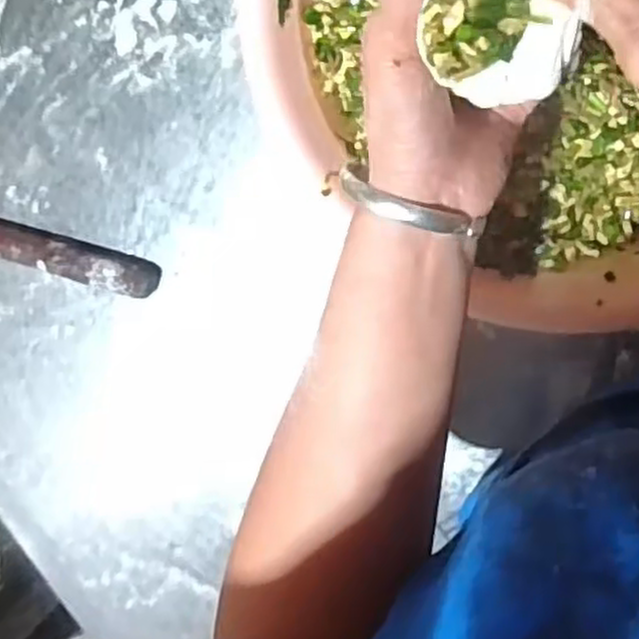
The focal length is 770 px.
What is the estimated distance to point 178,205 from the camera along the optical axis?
597 mm

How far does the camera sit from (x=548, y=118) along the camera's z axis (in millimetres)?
392

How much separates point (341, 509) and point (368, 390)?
47 mm

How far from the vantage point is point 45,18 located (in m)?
0.580

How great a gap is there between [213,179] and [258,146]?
42 mm

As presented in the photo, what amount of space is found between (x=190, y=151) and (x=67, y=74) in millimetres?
110

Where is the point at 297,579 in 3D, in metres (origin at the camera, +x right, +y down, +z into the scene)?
(-0.004, 0.096, 0.332)

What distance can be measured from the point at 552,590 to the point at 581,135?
251mm

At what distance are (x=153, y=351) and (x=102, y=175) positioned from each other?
0.139 metres

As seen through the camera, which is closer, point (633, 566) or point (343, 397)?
point (633, 566)

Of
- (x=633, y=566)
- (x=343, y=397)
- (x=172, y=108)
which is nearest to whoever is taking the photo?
(x=633, y=566)

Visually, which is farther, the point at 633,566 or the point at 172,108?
the point at 172,108

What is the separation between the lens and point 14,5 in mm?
582

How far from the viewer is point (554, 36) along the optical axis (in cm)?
26.2

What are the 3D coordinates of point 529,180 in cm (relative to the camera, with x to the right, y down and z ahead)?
(11.8, -7.8, 41.0)

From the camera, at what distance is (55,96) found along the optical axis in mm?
597

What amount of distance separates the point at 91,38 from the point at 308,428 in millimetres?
387

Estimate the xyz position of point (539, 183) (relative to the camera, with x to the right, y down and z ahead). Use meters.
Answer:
(0.124, -0.076, 0.411)

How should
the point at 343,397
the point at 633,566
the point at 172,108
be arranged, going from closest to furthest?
1. the point at 633,566
2. the point at 343,397
3. the point at 172,108

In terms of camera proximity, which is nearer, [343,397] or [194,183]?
[343,397]

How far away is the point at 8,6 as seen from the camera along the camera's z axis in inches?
23.02

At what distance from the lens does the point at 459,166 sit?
0.297 m

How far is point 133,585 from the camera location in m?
0.699
